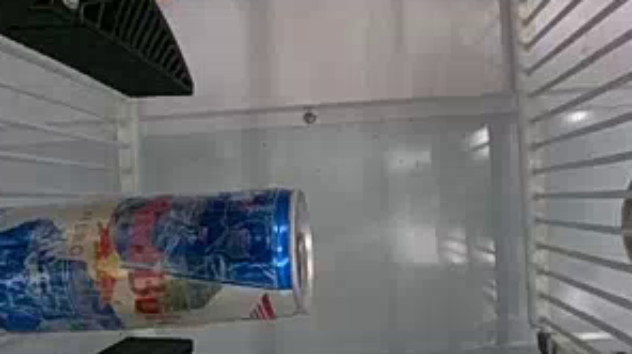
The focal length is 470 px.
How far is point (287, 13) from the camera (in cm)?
32.5
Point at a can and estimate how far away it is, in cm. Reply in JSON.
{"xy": [161, 261], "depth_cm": 16.3}
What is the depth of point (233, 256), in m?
0.162
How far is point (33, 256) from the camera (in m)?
0.165
